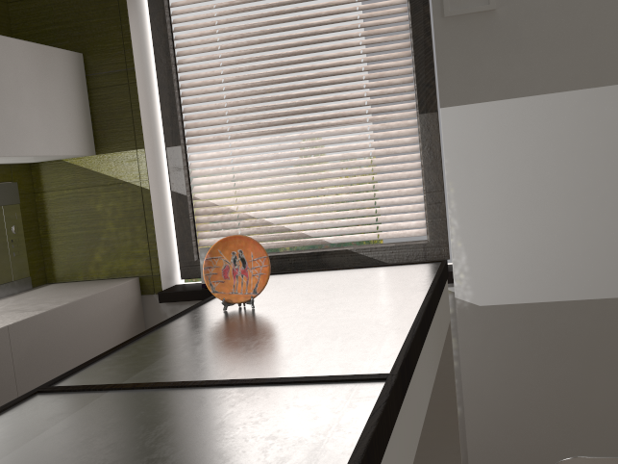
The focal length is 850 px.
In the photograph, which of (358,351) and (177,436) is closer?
(177,436)

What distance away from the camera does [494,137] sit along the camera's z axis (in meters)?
3.23

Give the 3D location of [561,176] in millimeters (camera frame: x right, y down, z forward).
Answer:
(919, -199, 3199)

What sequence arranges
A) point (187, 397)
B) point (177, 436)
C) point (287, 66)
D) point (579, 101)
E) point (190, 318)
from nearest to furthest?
point (177, 436) → point (187, 397) → point (190, 318) → point (579, 101) → point (287, 66)

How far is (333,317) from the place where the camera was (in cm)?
198

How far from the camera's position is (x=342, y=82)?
11.9 feet

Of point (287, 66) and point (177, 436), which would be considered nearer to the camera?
point (177, 436)

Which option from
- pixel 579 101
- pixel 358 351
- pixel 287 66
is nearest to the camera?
pixel 358 351

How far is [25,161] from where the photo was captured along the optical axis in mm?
3498

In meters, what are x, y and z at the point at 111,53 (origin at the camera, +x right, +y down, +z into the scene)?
(-0.84, -0.76, 3.63)

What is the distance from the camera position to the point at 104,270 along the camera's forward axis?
3735 millimetres

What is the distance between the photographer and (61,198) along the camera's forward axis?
3.74 m

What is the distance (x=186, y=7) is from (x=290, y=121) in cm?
1017

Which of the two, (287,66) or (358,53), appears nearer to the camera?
(358,53)

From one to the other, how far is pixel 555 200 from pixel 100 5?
202 centimetres

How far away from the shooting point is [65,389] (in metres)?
1.48

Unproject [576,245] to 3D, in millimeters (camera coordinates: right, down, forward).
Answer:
(980, 54, 3210)

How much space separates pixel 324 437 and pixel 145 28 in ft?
9.87

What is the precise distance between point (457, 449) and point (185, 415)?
176 cm

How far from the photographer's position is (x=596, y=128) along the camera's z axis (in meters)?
3.16

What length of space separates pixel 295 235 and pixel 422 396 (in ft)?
6.67

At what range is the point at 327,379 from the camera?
1381mm

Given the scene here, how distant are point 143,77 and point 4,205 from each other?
811mm
